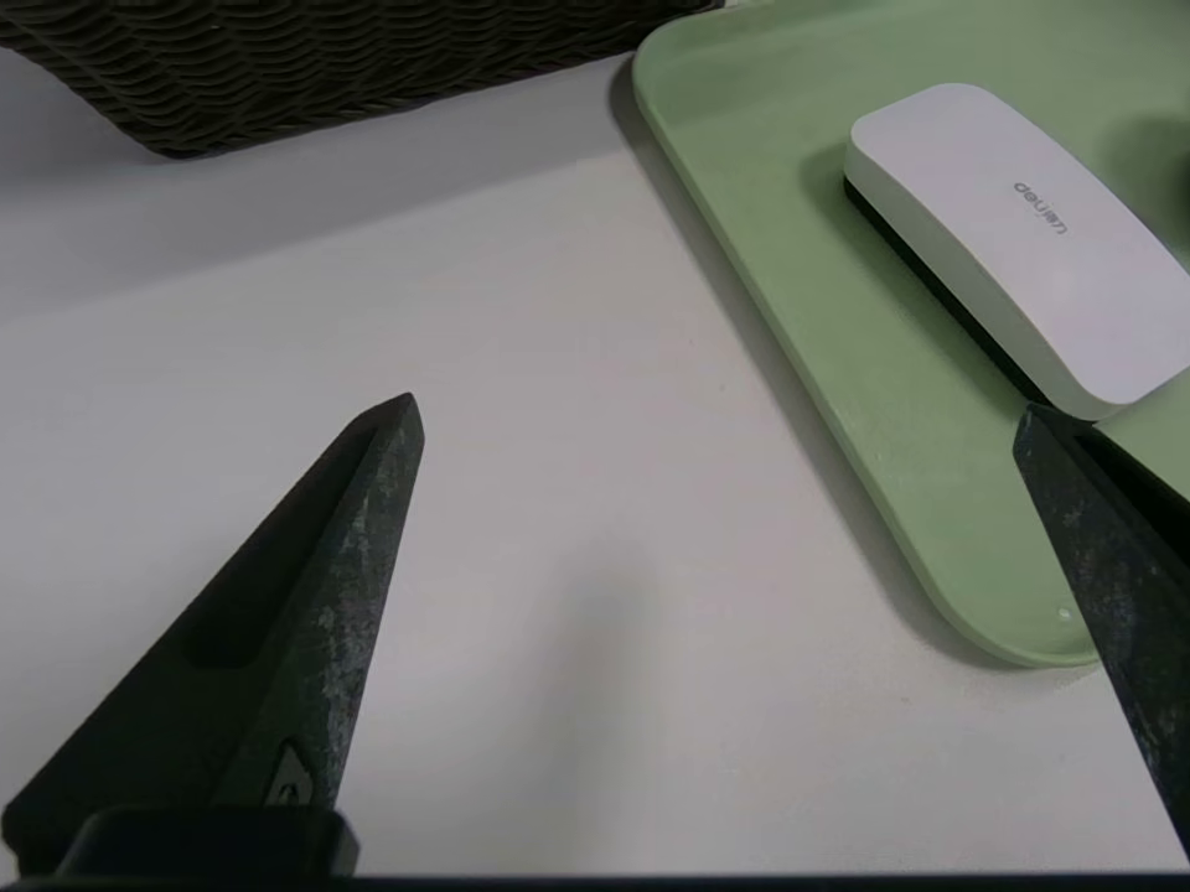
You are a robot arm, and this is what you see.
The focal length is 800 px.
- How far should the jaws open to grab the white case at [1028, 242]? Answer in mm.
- 62 millimetres
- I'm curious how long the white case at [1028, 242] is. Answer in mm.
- 128 millimetres
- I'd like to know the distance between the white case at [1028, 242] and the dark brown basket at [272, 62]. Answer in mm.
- 242 millimetres
